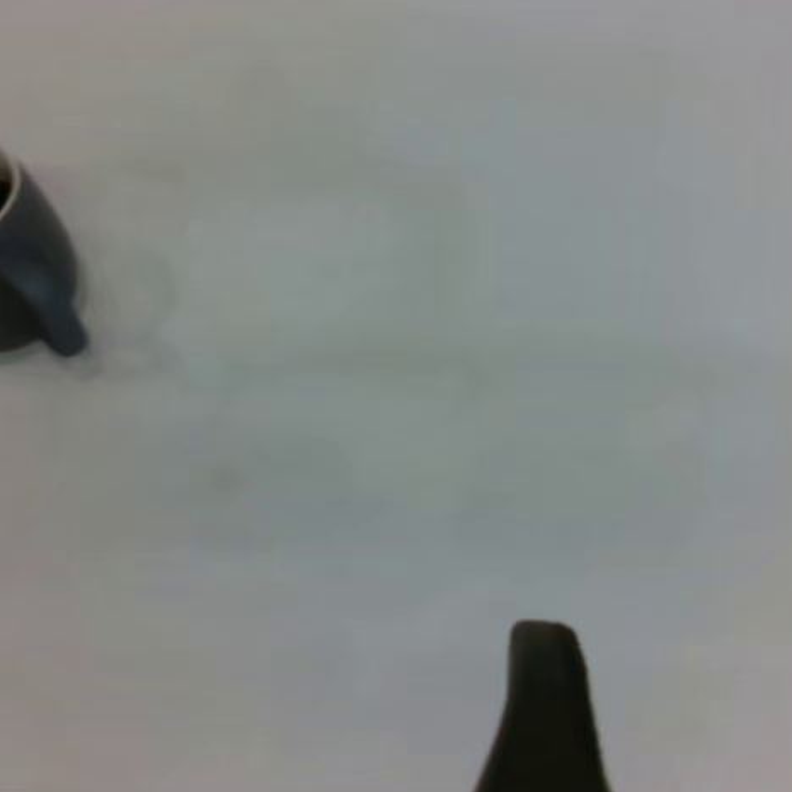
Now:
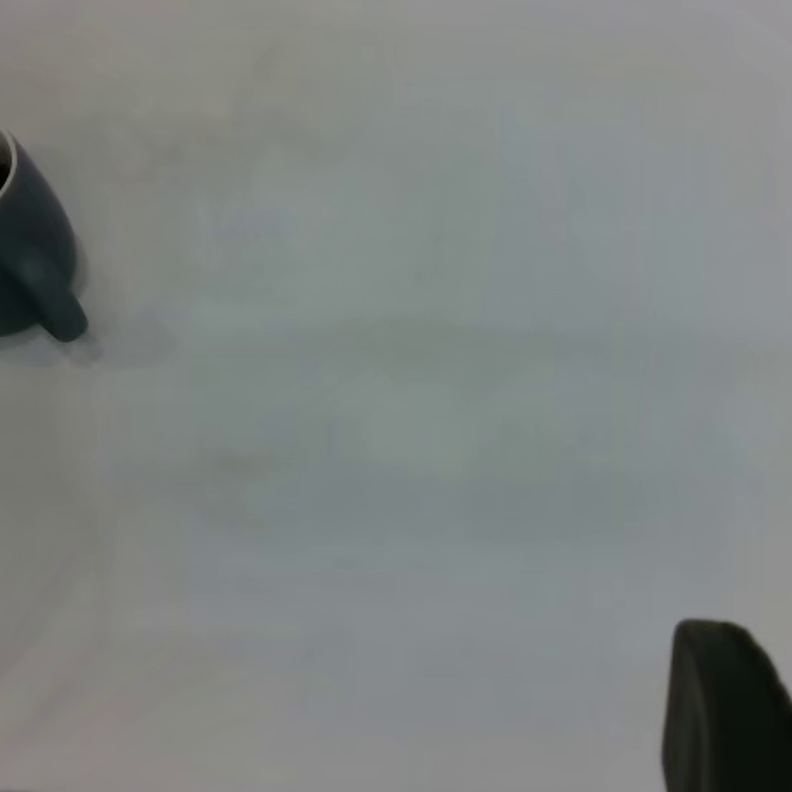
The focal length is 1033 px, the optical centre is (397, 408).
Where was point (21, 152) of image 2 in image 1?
[23, 171]
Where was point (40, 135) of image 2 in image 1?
[41, 153]
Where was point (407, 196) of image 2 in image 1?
[403, 216]
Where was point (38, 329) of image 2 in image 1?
[39, 344]
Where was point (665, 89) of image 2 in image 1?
[655, 112]
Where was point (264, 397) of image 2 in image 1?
[261, 413]
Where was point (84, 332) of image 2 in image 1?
[84, 348]
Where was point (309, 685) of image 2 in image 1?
[302, 697]
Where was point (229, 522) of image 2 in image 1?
[224, 535]
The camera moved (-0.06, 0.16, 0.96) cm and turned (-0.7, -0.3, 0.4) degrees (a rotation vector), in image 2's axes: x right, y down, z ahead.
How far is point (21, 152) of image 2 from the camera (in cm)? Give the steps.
Match in image 1: (23, 171)
Lens distortion: small
Corrected for the turn = (23, 171) rotated by (0.7, 0.3, -0.4) degrees = (26, 161)
Parallax in y = 161 − 152 = 9 px, too small to triangulate
Depth by eye ≈ 50.4 cm
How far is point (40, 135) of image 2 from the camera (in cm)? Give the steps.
Match in image 1: (41, 153)
Lens distortion: small
Corrected for the turn = (41, 153) rotated by (0.7, 0.3, -0.4) degrees = (44, 143)
Parallax in y = 143 − 135 = 8 px, too small to triangulate
Depth by eye ≈ 62.7 cm
